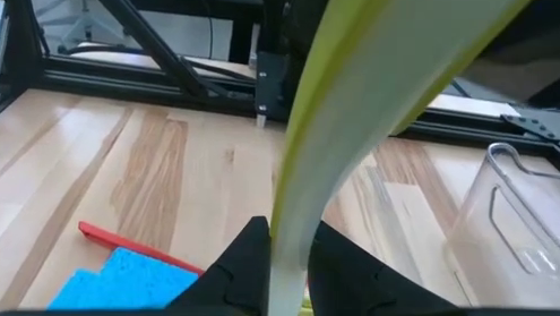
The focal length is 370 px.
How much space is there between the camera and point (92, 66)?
1.698ft

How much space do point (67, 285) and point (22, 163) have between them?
0.695ft

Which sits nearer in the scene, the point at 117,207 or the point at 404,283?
the point at 404,283

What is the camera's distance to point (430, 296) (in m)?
0.06

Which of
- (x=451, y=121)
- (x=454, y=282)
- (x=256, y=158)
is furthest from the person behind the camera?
(x=451, y=121)

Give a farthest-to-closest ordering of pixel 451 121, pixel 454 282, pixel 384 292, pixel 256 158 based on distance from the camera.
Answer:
pixel 451 121 > pixel 256 158 > pixel 454 282 > pixel 384 292

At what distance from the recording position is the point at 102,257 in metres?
0.29

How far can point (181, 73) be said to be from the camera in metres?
0.50

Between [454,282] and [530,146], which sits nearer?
[454,282]

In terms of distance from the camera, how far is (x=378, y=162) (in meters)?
0.49

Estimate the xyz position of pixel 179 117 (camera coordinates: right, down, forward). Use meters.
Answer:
(-0.142, -0.057, 0.505)

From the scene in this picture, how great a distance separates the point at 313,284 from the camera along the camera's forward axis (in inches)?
3.60

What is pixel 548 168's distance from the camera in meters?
0.54

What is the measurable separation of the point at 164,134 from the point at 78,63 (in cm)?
18.1

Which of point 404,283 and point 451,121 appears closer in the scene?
point 404,283

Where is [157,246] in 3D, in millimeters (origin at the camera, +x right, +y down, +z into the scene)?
(-109, 78, 314)

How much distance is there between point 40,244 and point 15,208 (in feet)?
0.19

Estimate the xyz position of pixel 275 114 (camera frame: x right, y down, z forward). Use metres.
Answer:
(-0.007, -0.058, 0.504)

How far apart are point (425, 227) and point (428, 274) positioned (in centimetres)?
6.8

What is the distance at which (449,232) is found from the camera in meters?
0.39

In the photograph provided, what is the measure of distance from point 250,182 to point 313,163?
0.33m

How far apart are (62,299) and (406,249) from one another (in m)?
0.30

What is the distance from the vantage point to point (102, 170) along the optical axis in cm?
39.0
